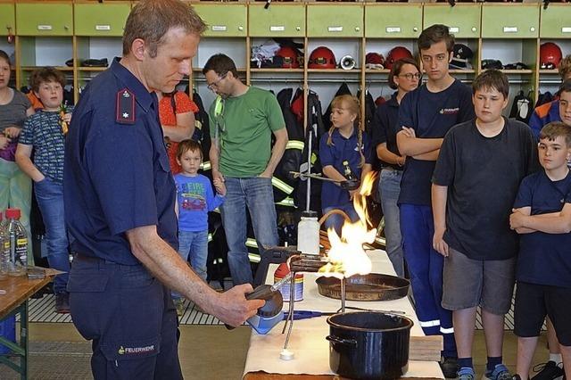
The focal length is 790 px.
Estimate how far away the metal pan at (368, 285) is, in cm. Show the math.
Endpoints: (317, 287), (409, 287)
Real size ≈ 32.0 cm
Size in the image = 409 − 317 = 92 px
Depth = focal length × real size ÷ size in the image = 790 × 32.0 ÷ 92 = 274.8 cm
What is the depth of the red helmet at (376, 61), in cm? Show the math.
Endpoints: (365, 61), (385, 61)
Real size ≈ 17.2 cm
Size in the image = 385 − 365 = 20 px
Depth = focal length × real size ÷ size in the image = 790 × 17.2 ÷ 20 = 679.4 cm
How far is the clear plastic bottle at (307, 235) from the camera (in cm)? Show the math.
Endpoints: (309, 211), (308, 254)
Real size ≈ 17.9 cm
Size in the image = √((309 − 308)² + (254 − 211)²) = 43 px
Depth = focal length × real size ÷ size in the image = 790 × 17.9 ÷ 43 = 328.9 cm
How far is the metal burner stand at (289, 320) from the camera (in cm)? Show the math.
Endpoints: (299, 254), (291, 360)
Real size ≈ 31.6 cm
Size in the image = √((299 − 291)² + (360 − 254)²) = 106 px
Depth = focal length × real size ÷ size in the image = 790 × 31.6 ÷ 106 = 235.5 cm
